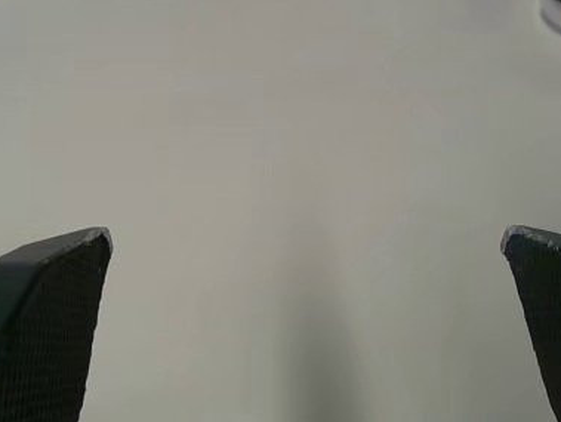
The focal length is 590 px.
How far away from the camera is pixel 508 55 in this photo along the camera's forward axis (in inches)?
8.96

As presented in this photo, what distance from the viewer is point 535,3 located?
0.802ft

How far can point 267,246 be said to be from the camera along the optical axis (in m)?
0.192

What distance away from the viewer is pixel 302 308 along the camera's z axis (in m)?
0.175

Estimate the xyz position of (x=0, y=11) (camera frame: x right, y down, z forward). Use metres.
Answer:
(-0.172, -0.123, 0.348)

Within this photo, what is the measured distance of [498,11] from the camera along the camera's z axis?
0.807 feet

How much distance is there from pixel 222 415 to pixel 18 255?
9.5cm

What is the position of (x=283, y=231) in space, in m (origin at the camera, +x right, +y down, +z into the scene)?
(0.001, 0.006, 0.195)

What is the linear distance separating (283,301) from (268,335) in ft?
0.039

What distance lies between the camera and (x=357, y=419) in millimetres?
150

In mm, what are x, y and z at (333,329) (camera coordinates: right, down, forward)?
(15, 33, 168)

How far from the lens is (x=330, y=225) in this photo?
0.192 m

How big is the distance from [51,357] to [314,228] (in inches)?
5.00

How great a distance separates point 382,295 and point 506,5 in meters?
0.151

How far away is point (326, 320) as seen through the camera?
6.71 inches

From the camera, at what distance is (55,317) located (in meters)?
0.074
